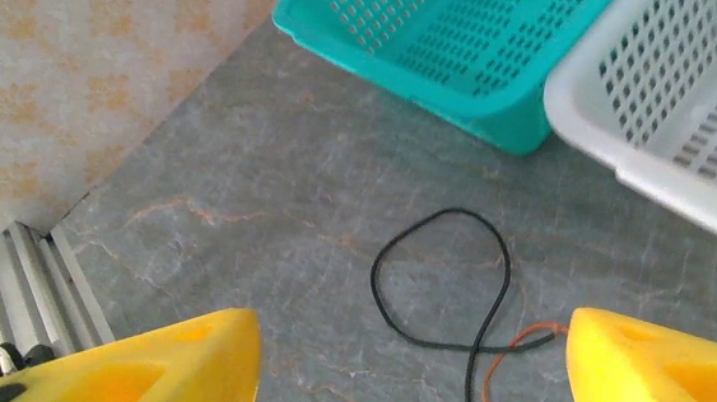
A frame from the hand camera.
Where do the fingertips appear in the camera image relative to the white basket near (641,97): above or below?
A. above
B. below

B. below

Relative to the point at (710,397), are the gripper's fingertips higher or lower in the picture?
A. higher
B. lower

A. higher

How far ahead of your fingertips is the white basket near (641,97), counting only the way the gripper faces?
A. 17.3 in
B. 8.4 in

B. 8.4 in

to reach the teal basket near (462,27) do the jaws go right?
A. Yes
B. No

A. Yes

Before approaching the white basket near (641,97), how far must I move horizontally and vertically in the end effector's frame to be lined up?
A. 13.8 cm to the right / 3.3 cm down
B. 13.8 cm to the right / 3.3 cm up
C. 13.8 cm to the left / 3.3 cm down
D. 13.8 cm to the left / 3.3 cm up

A. 13.8 cm to the right / 3.3 cm down

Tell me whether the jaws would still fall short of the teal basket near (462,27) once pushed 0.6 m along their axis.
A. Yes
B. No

B. No

